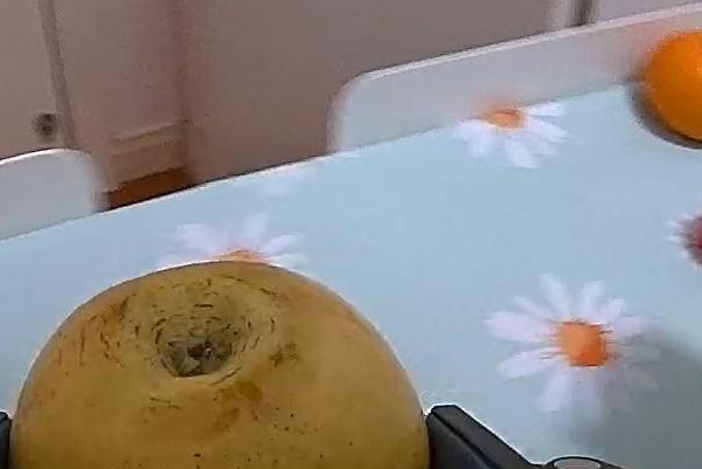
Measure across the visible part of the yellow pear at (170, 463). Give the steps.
True size: about 6.2 cm
Edges: (11, 463), (426, 463)
Size in pixels = 426 - 11 = 415 px
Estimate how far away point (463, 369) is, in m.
0.298
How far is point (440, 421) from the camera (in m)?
0.132
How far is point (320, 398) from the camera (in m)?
0.117
